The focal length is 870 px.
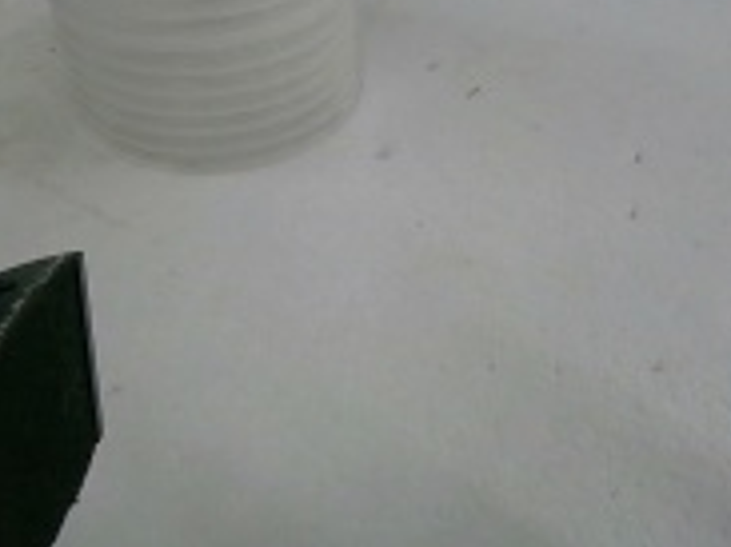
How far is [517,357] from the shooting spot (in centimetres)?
15.5

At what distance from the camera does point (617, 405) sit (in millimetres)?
148

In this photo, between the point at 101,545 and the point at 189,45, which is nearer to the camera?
the point at 101,545

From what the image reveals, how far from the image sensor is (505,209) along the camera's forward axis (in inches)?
7.20

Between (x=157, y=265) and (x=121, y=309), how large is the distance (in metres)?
0.01

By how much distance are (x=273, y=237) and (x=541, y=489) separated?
7.3 centimetres

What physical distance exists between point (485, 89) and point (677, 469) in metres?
0.11

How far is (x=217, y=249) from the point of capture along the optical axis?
6.82 inches

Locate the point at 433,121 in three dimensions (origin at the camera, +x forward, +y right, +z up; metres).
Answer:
(0.204, 0.016, 0.036)

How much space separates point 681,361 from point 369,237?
63 millimetres

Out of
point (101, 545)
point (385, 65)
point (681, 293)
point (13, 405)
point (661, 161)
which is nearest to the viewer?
point (13, 405)

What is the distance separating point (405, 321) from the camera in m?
0.16

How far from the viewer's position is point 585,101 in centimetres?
21.0

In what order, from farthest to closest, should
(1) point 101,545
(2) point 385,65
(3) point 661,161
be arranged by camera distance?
(2) point 385,65 → (3) point 661,161 → (1) point 101,545

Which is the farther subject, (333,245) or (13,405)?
(333,245)

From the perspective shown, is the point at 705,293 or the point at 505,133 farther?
the point at 505,133

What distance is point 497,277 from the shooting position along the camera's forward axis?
0.17 m

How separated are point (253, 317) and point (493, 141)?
73 mm

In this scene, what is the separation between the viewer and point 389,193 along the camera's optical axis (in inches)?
7.31

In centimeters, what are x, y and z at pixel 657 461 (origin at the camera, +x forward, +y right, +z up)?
(14.1, 4.6, -3.0)

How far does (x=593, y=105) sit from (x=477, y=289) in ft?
0.23

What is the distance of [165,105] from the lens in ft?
0.58

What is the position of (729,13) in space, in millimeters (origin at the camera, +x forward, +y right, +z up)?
(239, 99, 71)
